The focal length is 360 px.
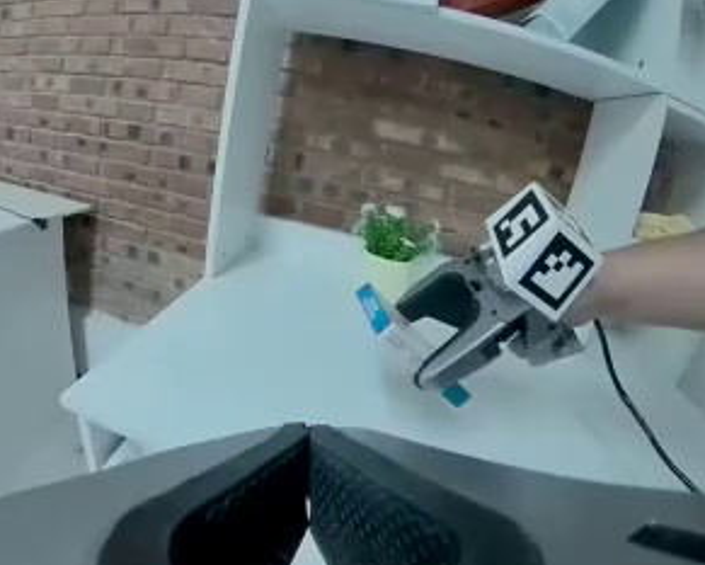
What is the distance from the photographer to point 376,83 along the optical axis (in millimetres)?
775

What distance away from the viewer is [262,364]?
0.47 metres

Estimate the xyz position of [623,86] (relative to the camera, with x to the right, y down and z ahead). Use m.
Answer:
(0.486, -0.328, 0.523)

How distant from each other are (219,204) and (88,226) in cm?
69.3

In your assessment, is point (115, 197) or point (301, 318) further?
point (115, 197)

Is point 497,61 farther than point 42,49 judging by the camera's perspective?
No

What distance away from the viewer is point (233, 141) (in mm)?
580

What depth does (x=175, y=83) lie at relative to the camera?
79.2cm

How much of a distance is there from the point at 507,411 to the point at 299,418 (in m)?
0.30

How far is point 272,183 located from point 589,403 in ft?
2.66

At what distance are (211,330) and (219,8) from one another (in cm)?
78.5

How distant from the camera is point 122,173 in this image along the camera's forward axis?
2.913ft

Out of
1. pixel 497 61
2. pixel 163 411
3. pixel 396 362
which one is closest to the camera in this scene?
pixel 163 411

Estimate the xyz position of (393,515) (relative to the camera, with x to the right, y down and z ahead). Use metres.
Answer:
(0.009, 0.048, 0.070)

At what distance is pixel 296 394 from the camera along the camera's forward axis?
435mm

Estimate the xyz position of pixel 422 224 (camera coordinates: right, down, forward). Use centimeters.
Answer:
(17.3, -14.0, 88.6)

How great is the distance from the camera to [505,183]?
2.768 feet

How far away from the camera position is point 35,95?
0.80m

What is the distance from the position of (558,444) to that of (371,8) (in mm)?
691

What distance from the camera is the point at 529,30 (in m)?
0.46

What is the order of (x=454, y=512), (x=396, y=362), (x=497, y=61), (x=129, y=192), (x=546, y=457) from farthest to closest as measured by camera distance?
(x=129, y=192)
(x=497, y=61)
(x=396, y=362)
(x=546, y=457)
(x=454, y=512)

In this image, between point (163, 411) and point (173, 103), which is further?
point (173, 103)

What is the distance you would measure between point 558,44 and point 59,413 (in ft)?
5.28
